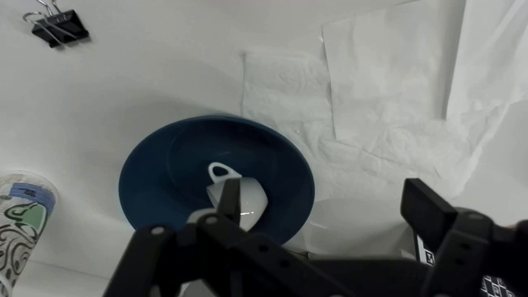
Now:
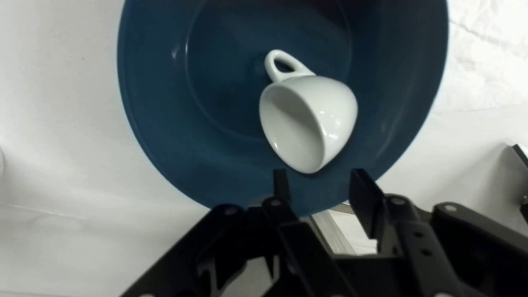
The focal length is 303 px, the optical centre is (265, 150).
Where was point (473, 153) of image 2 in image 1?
[381, 227]
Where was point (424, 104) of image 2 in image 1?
[305, 214]
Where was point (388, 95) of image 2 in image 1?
[291, 198]
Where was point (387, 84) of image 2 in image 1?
[292, 191]
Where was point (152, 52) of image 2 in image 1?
[138, 170]
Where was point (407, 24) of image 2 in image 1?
[297, 167]
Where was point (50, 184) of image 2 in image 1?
[80, 211]
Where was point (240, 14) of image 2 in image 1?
[202, 136]
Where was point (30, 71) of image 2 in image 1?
[75, 154]
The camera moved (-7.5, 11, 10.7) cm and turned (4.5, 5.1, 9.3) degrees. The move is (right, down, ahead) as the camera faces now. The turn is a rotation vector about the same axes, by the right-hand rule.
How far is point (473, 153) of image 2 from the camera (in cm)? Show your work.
Match in image 1: (381, 227)
Lens distortion: small
Corrected for the turn = (381, 227) rotated by (-4.5, -5.1, -9.3) degrees = (366, 232)
Shift in x = 366 - 473 = -107 px
Pixels from centre = 366 - 265 = 101 px
Depth = (focal length · move right - pixels from centre · move ahead) / shift = (303 · (-7.5) - 101 · 10.7) / (-107) = (-2272.5 - 1080.7) / (-107) = -3353.2 / (-107) = 31.3 cm
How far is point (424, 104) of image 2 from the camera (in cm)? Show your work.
Match in image 1: (305, 214)
Lens distortion: small
Corrected for the turn = (305, 214) rotated by (-4.5, -5.1, -9.3) degrees = (290, 233)
Shift in x = 290 - 424 = -134 px
Pixels from centre = 290 - 265 = 25 px
Depth = (focal length · move right - pixels from centre · move ahead) / shift = (303 · (-7.5) - 25 · 10.7) / (-134) = (-2272.5 - 267.5) / (-134) = -2540 / (-134) = 19.0 cm
